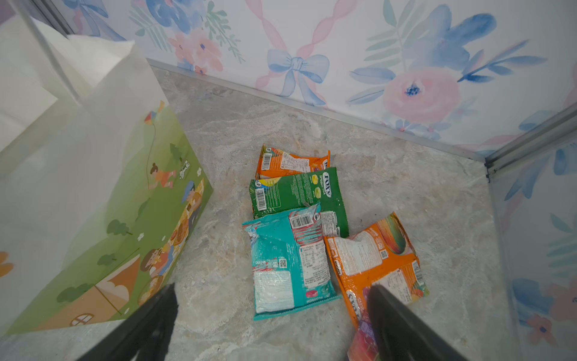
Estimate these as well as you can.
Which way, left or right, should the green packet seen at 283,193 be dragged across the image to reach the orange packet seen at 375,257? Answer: right
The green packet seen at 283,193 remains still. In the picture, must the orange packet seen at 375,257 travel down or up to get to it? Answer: up
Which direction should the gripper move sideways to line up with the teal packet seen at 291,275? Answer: right
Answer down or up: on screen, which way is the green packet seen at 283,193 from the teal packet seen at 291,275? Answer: up
